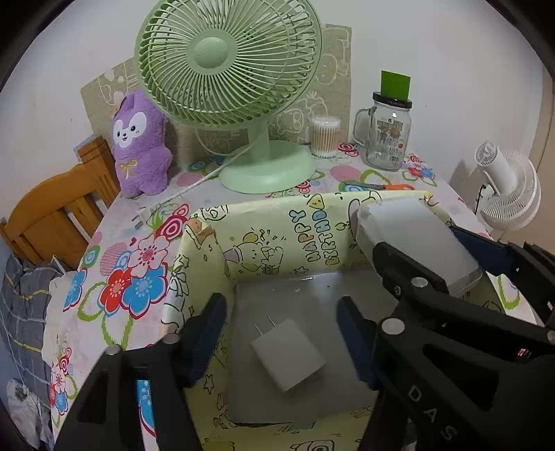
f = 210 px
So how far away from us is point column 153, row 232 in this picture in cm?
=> Approximately 28.2 cm
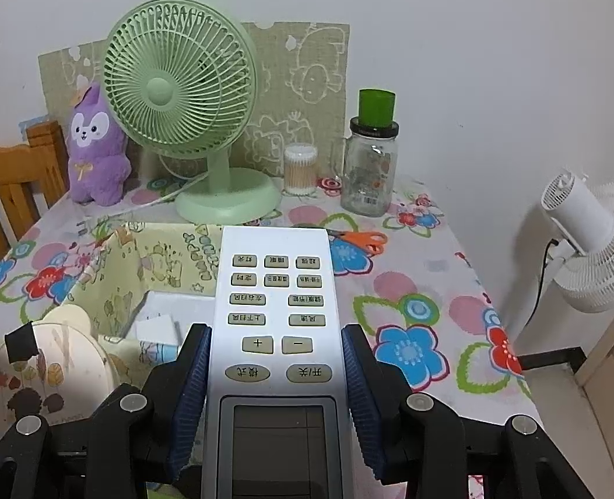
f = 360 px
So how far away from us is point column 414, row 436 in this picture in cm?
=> Approximately 7.1 cm
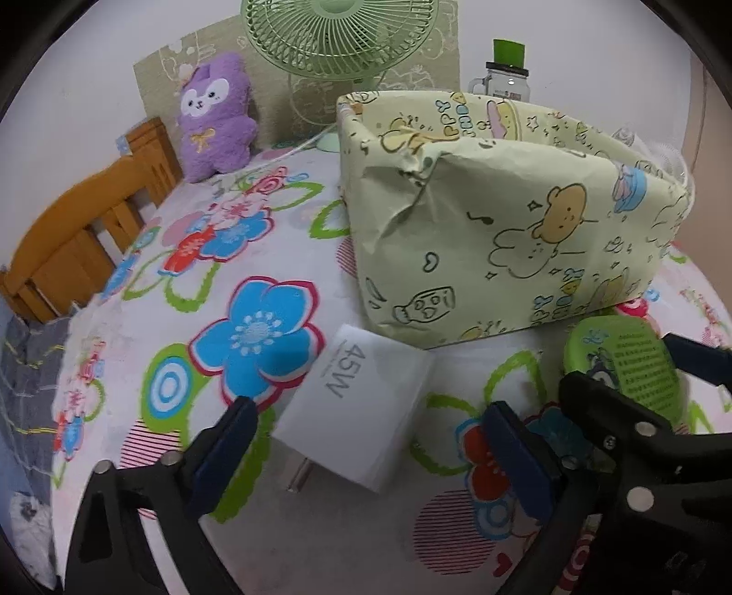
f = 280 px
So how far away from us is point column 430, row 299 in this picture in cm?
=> Approximately 10.1 cm
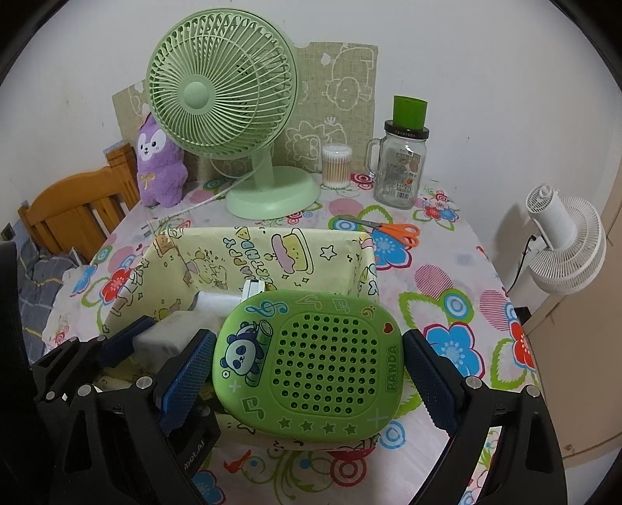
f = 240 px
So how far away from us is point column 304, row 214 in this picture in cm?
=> Approximately 37.8 cm
